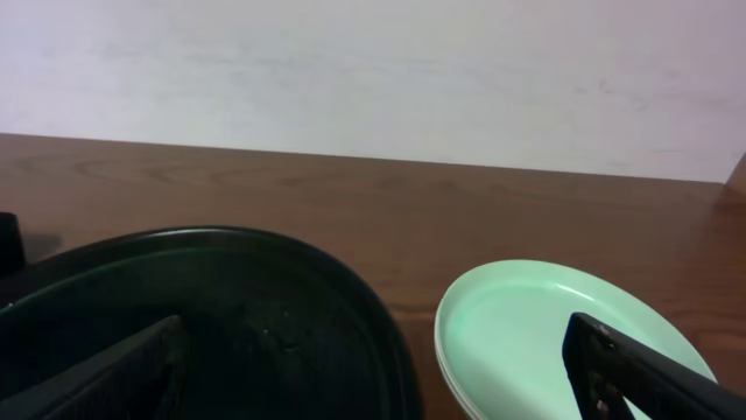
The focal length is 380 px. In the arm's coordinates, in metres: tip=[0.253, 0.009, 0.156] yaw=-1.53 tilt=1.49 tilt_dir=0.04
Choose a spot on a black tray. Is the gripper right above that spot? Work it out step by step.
Black tray: at (233, 305)
Going straight down, the gripper lands: below the picture
Gap right in the picture ≈ -0.113 m
Gap up in the picture ≈ 0.175 m
Picture right, in the arm's axes = (cos(yaw), sin(yaw)) = (cos(-1.53), sin(-1.53)) = (0.041, -0.999)
Picture up, in the arm's axes = (-sin(yaw), cos(yaw)) = (0.999, 0.041)
Move = gap right × picture right + gap up × picture up = -0.113 × (0.041, -0.999) + 0.175 × (0.999, 0.041) = (0.170, 0.120) m
New position = tip + move = (0.253, 0.009) + (0.170, 0.120) = (0.423, 0.129) m
Length of the move = √(0.170² + 0.120²) = 0.208 m
Lined up (within 0.02 m)? 0.208 ≥ 0.02, so no
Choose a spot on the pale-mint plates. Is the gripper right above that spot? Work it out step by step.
Pale-mint plates: at (548, 327)
Going straight down, the gripper lands: below the picture
Gap right in the picture ≈ 0.152 m
Gap up in the picture ≈ 0.160 m
Picture right, in the arm's axes = (cos(yaw), sin(yaw)) = (cos(-1.53), sin(-1.53)) = (0.041, -0.999)
Picture up, in the arm's axes = (-sin(yaw), cos(yaw)) = (0.999, 0.041)
Move = gap right × picture right + gap up × picture up = 0.152 × (0.041, -0.999) + 0.160 × (0.999, 0.041) = (0.166, -0.145) m
New position = tip + move = (0.253, 0.009) + (0.166, -0.145) = (0.419, -0.136) m
Length of the move = √(0.166² + (-0.145)²) = 0.220 m
Lined up (within 0.02 m)? 0.220 ≥ 0.02, so no
